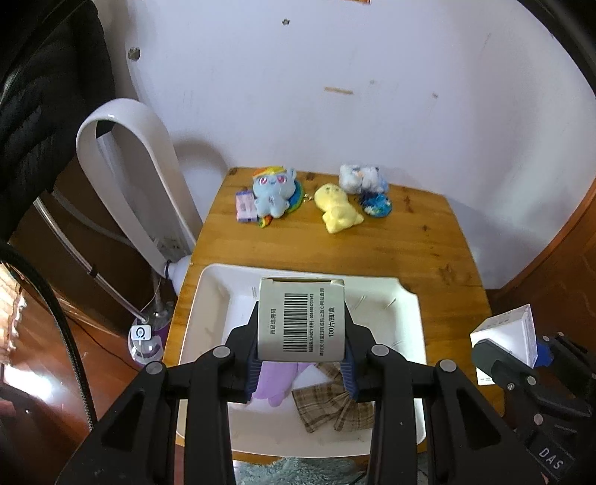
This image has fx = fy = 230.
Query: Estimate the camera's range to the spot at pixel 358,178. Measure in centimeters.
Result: Somewhere near 45.6 centimeters.
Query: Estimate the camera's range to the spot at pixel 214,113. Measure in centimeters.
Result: Somewhere near 39.8 centimeters.
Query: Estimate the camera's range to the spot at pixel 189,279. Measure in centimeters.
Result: Somewhere near 31.5 centimeters.
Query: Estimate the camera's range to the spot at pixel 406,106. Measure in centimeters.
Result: Somewhere near 35.2 centimeters.
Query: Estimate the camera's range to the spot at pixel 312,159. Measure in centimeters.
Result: Somewhere near 50.5 centimeters.
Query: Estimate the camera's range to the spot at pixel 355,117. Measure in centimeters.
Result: Somewhere near 40.8 centimeters.
